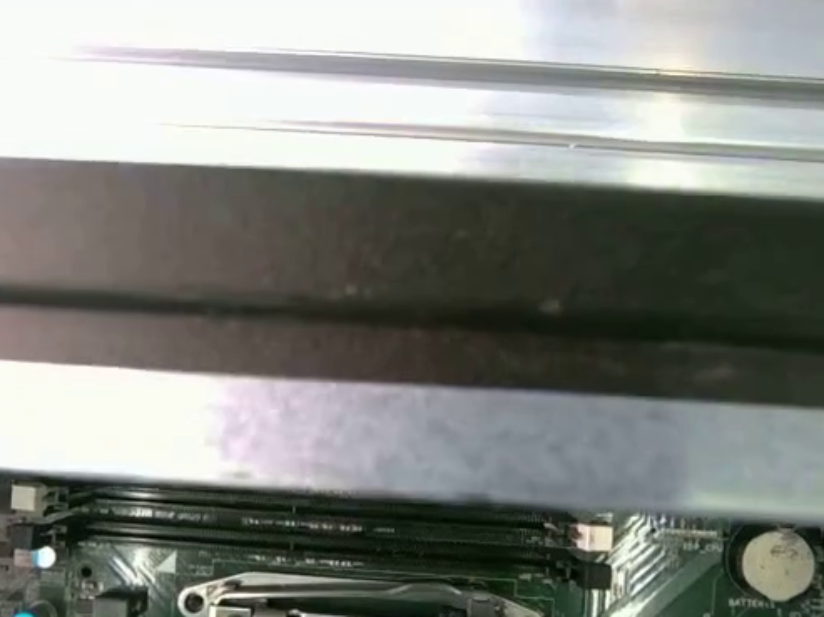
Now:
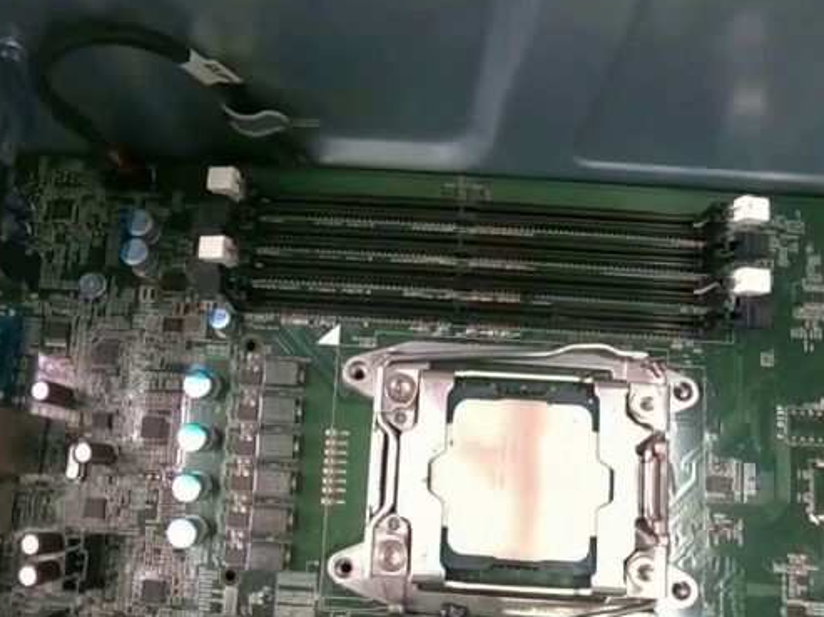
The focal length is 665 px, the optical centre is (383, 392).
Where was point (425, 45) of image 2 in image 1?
hidden
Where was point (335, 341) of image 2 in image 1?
[171, 569]
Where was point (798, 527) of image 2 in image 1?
out of view
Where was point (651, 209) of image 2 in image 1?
hidden
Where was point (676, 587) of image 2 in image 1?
out of view
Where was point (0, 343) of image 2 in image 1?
out of view
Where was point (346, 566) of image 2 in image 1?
out of view
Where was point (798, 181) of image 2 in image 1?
hidden
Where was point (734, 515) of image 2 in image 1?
out of view
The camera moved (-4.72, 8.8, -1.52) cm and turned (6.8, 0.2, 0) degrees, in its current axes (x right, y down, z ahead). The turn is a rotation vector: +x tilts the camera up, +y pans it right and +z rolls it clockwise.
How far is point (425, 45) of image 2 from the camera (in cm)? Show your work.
In image 1: hidden, so can't triangulate
Depth by eye: about 15.3 cm
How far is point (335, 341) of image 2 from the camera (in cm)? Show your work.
In image 1: (171, 569)
Lens distortion: small
Corrected for the turn = (171, 569) rotated by (-6.8, -0.2, 0) degrees = (160, 657)
Disparity in y = 657 - 341 = 316 px
Pixels from centre = 657 - 392 = 265 px
Depth = (focal length * move down - pixels from centre * move ahead) / disparity = (665 * 8.8 - 265 * (-1.52)) / 316 = (5852 - (-402.8)) / 316 = 6254.8 / 316 = 19.8 cm
